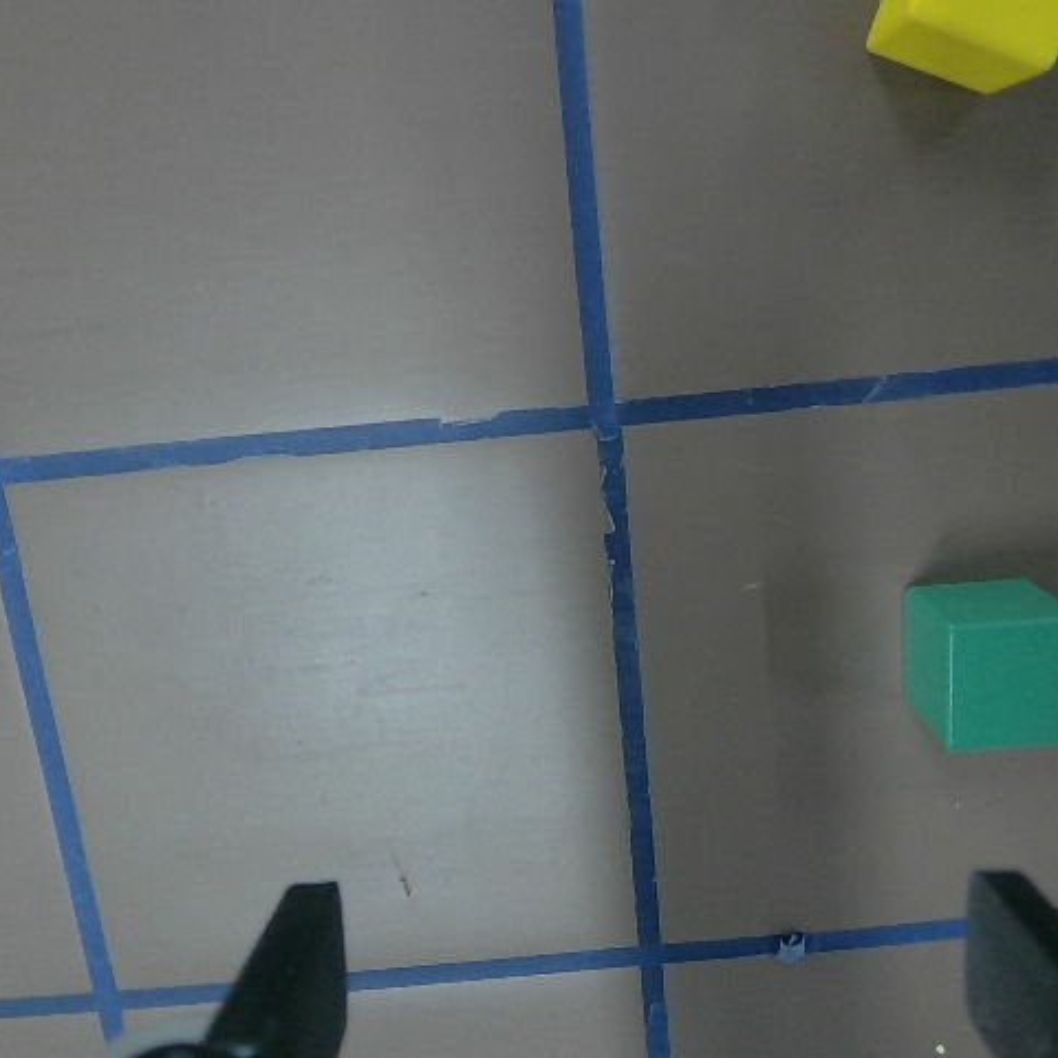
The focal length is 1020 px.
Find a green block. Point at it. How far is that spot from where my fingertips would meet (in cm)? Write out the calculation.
Where the fingertips would meet: pixel (647, 899), depth: about 16.0 cm
Green block: pixel (995, 649), depth: about 36.2 cm
Forward = object depth - fingertip depth = 36.2 - 16.0 = 20.2 cm
Right of the fingertips: about 13.9 cm
Down from the fingertips: about -1.6 cm
Distance = sqrt(forward^2 + right^2 + down^2) = sqrt(20.2^2 + 13.9^2 + (-1.6)^2) = 24.6 cm
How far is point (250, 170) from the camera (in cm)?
36.8
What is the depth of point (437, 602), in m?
0.408
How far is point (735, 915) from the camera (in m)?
0.444
